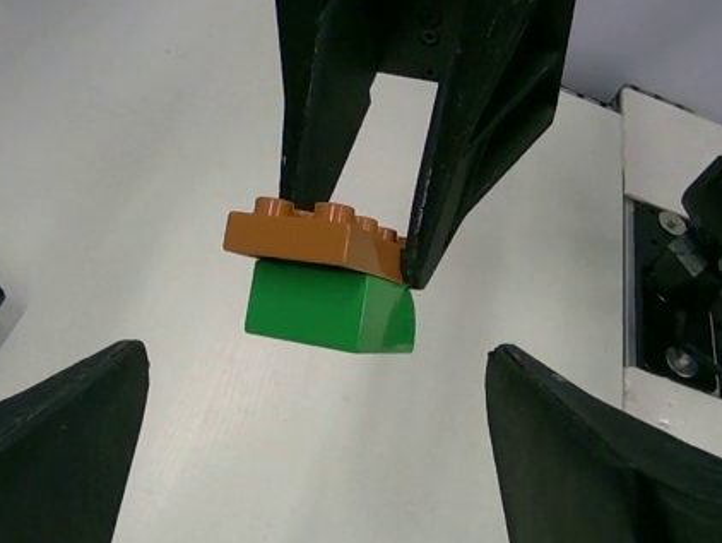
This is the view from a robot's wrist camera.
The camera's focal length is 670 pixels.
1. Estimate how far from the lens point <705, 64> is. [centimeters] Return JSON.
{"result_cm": 76.5}
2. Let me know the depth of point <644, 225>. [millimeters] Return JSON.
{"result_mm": 653}
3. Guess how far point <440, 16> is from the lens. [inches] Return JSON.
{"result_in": 8.1}
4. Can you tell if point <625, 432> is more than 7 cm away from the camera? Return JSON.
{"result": true}
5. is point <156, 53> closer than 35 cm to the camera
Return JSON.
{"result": false}
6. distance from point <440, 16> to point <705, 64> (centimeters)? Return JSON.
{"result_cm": 68.5}
